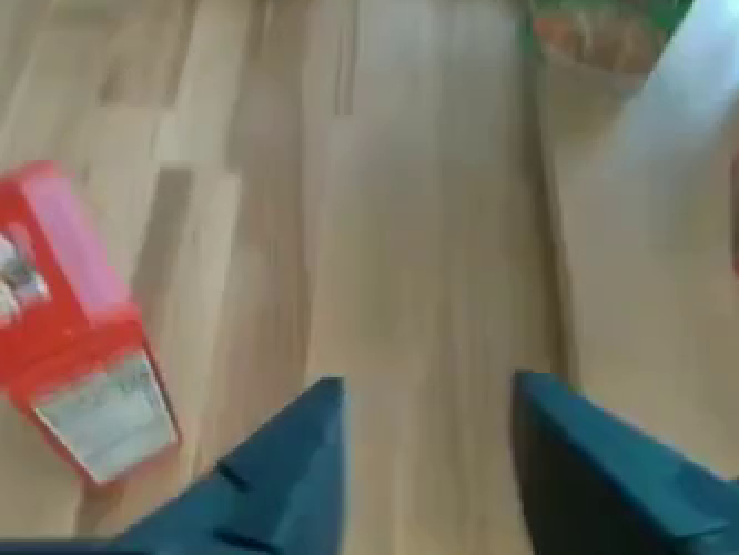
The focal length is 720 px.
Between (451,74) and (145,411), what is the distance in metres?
0.285

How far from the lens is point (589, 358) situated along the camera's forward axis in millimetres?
310

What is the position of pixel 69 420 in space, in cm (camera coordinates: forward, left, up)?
(23.2, 9.7, -4.6)

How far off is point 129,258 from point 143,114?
0.093 m

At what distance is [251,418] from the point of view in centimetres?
32.3

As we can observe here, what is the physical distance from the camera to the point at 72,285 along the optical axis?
0.697ft

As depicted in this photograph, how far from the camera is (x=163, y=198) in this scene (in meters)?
0.373

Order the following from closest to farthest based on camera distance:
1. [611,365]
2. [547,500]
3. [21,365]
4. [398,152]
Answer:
[547,500] → [21,365] → [611,365] → [398,152]

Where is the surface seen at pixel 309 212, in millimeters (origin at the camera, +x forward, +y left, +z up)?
(381, 32, 35)

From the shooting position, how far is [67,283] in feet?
0.698

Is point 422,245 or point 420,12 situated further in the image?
point 420,12

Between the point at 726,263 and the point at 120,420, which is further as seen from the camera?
the point at 726,263

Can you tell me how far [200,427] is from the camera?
1.044 ft

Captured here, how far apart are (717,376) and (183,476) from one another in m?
0.235

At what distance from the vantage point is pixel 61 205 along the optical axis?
0.741 feet

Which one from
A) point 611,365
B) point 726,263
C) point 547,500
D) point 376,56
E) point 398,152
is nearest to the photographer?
point 547,500

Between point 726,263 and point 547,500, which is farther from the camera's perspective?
point 726,263

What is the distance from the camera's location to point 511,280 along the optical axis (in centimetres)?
37.6

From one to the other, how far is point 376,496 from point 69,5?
1.113 feet

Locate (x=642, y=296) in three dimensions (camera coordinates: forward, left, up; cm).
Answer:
(32.8, -12.5, -0.9)

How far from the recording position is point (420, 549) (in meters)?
0.305

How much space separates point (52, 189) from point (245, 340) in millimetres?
134

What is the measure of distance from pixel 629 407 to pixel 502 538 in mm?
78
